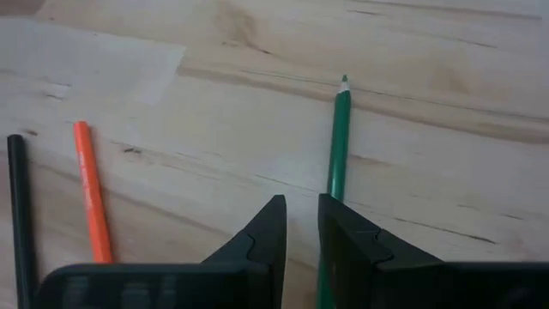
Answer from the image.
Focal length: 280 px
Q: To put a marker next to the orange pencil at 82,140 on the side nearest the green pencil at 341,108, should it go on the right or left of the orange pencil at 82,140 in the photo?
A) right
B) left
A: A
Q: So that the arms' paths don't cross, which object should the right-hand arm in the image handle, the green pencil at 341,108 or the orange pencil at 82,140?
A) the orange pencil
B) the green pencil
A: B
